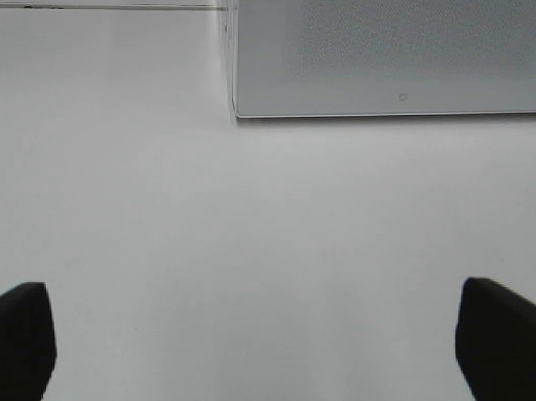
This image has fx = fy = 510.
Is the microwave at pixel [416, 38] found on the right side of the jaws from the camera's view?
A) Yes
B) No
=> A
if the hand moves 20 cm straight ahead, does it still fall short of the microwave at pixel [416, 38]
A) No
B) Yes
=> B
